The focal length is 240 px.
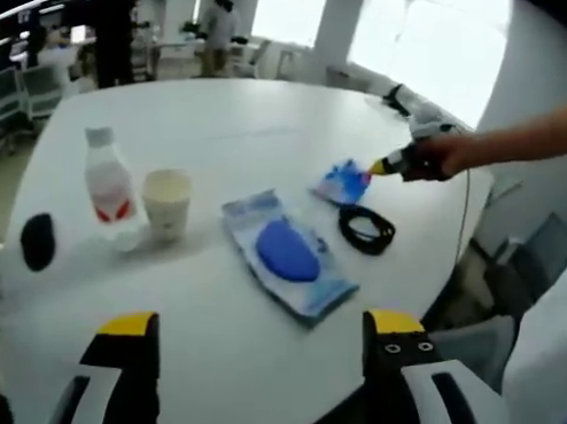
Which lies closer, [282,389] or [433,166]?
[282,389]

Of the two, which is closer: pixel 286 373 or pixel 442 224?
pixel 286 373

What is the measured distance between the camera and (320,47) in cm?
290.0

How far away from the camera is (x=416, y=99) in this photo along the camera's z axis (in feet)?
5.213

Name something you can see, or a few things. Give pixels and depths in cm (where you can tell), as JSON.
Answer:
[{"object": "white table", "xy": [231, 130], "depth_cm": 61.3}, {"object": "black cable coil", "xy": [367, 228]}, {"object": "blue packet", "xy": [346, 181], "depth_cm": 52.2}, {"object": "blue mouse", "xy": [285, 253], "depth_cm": 34.1}, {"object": "plastic bottle", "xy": [106, 181], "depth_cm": 20.2}, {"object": "paper cup", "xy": [165, 199], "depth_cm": 26.2}]

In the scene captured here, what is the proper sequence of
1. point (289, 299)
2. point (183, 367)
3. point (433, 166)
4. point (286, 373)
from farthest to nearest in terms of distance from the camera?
point (433, 166), point (289, 299), point (286, 373), point (183, 367)

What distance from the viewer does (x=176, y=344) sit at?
0.717ft

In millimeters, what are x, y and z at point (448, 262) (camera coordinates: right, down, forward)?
(364, 111, 438)

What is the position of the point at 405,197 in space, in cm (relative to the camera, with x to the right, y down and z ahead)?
(32.4, -3.7, 58.7)

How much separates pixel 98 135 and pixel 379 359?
0.267 meters

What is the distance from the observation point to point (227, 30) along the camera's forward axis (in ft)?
8.129

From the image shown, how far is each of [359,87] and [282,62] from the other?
125.2 cm

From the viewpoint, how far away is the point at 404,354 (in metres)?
0.072

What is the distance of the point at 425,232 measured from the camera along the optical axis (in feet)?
1.629

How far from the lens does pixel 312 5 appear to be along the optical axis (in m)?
2.664

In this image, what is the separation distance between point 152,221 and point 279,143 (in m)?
0.415

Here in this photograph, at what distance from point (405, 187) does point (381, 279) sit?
14.71 inches

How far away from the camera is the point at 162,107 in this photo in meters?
0.650
